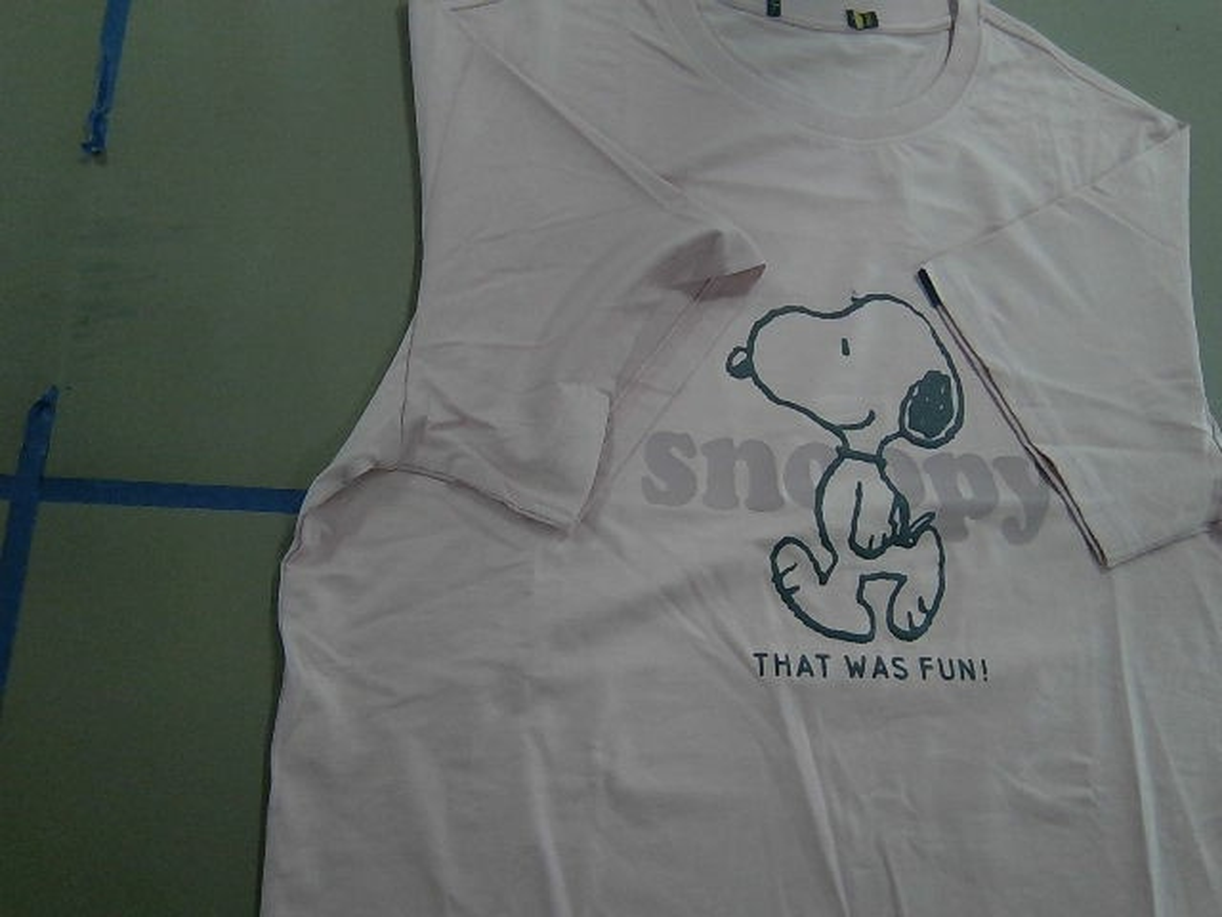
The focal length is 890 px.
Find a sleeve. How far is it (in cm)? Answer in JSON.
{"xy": [575, 272], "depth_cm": 41.9}
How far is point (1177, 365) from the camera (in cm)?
47.1
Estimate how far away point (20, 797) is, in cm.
32.3
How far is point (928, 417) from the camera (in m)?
0.435
